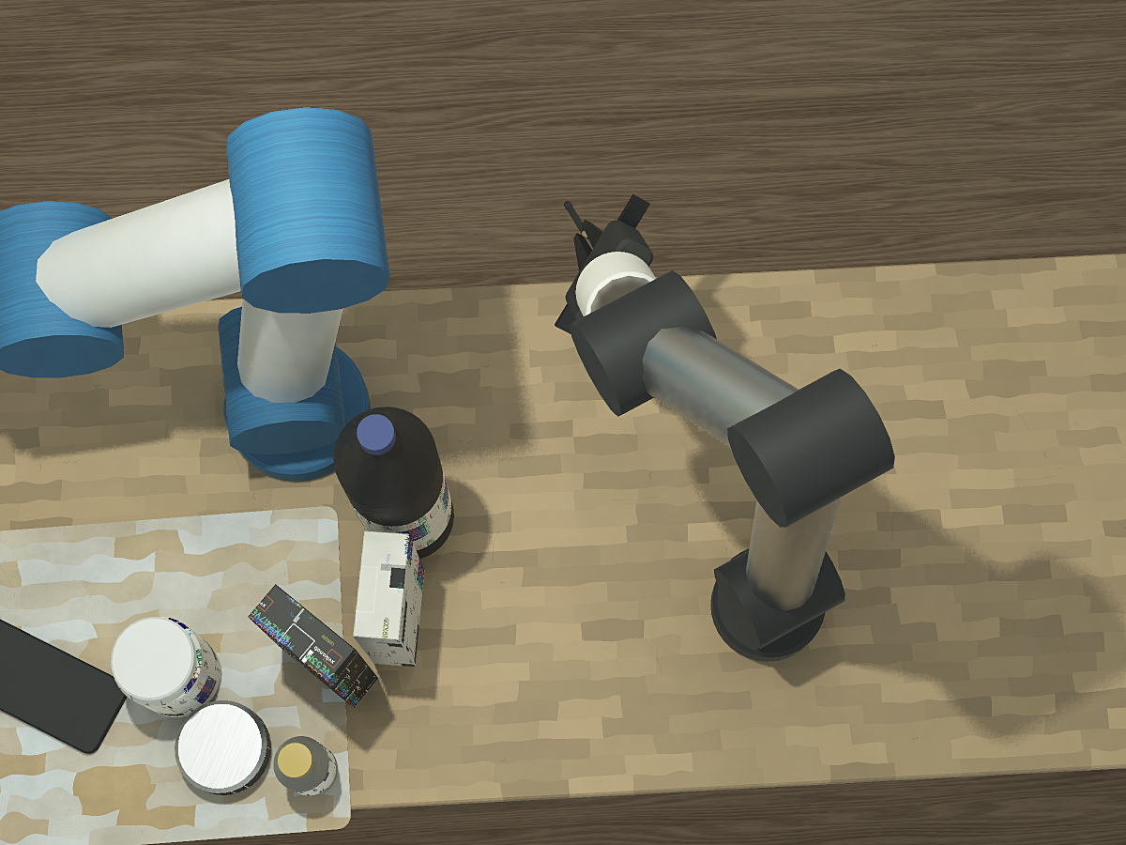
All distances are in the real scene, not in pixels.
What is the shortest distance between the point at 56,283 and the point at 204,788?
1.650ft

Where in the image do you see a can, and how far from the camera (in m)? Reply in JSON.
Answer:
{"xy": [222, 747], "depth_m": 1.651}

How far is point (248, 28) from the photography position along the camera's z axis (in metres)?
2.789

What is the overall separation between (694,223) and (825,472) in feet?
4.935

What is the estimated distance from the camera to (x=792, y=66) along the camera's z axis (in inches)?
108.96

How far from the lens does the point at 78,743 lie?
1.679m

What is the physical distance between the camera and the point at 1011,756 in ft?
5.517

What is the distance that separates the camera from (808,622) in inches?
66.18

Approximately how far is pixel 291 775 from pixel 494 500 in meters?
0.340

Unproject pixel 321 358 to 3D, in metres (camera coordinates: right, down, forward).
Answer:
(-0.204, -0.054, 1.514)

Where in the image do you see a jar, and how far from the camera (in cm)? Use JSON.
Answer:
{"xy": [165, 667], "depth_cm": 158.9}

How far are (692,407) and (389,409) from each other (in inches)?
12.71

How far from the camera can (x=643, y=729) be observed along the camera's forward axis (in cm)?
169.0

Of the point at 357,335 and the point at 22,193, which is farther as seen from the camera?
the point at 22,193

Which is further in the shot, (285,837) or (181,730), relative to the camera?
(285,837)

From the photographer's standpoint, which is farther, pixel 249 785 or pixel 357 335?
pixel 357 335

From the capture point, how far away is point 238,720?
165.8 centimetres

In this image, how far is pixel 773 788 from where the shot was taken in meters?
2.474

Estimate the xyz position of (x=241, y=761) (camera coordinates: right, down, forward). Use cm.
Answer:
(-29.6, 31.2, 164.8)
